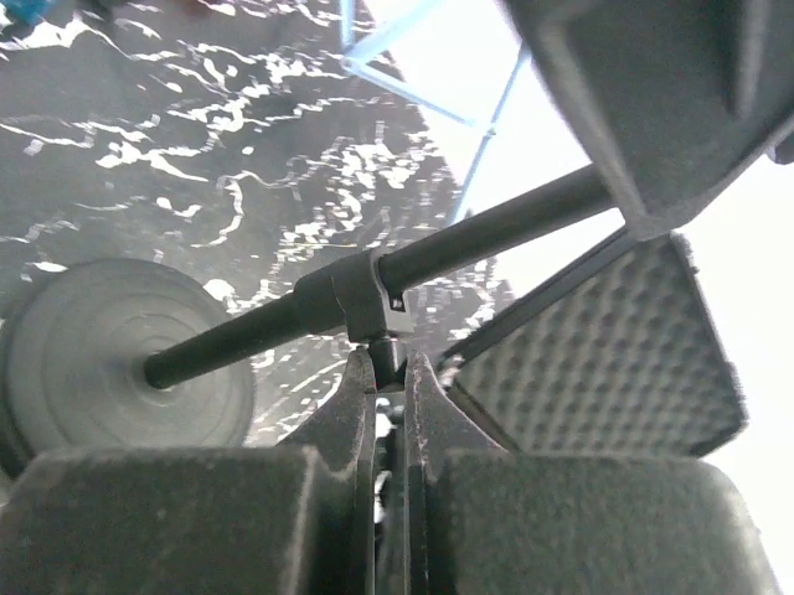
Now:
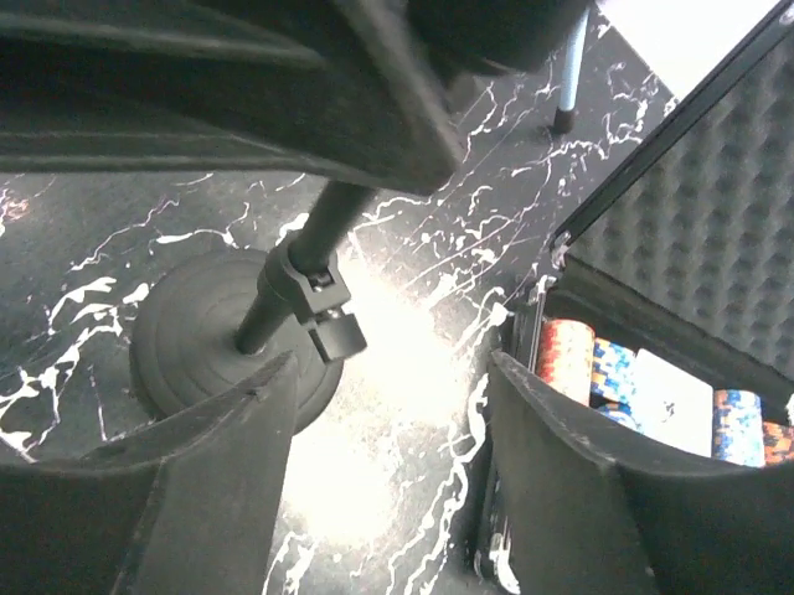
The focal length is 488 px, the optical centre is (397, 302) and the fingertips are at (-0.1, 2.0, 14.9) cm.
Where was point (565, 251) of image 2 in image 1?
[453, 373]
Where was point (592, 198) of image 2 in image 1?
[483, 330]
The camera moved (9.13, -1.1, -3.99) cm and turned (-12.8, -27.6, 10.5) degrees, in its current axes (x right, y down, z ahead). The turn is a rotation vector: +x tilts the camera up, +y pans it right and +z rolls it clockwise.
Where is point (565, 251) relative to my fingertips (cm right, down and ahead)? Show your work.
Same point in image 1: (453, 373)
Lens distortion: small
Corrected for the turn = (453, 373) rotated by (12.8, 27.6, -10.5) degrees = (731, 226)
Disparity in x = 731 - 565 = 166 px
Pixels from centre = 731 - 397 = 334 px
Depth = (focal length · move right - pixels from centre · move ahead) / disparity = (488 · 9.13 - 334 · (-3.99)) / 166 = (4455.44 - (-1332.66)) / 166 = 5788.1 / 166 = 34.9 cm
Right of the camera = (x - centre x) · depth / focal length = (565 - 397) · 34.9 / 488 = 12.0 cm
Down from the camera = (y - centre y) · depth / focal length = (251 - 302) · 34.9 / 488 = -3.6 cm
From the fingertips = (right, down, depth) - fingertips = (12.0, -3.6, 34.9) - (-0.1, 2.0, 14.9) = (12.1, -5.6, 20.0) cm
Between the fingers? no
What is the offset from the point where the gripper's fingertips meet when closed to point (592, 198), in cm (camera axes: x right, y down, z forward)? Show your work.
Same point in image 1: (483, 330)
Lens distortion: small
Corrected for the turn = (483, 330) rotated by (12.8, 27.6, -10.5) degrees = (770, 165)
Disparity in x = 770 - 592 = 178 px
Pixels from centre = 770 - 397 = 373 px
Depth = (focal length · move right - pixels from centre · move ahead) / disparity = (488 · 9.13 - 373 · (-3.99)) / 178 = (4455.44 - (-1488.27)) / 178 = 5943.71 / 178 = 33.4 cm
Right of the camera = (x - centre x) · depth / focal length = (592 - 397) · 33.4 / 488 = 13.3 cm
Down from the camera = (y - centre y) · depth / focal length = (198 - 302) · 33.4 / 488 = -7.1 cm
From the fingertips = (right, down, depth) - fingertips = (13.3, -7.1, 33.4) - (-0.1, 2.0, 14.9) = (13.4, -9.1, 18.5) cm
Between the fingers? no
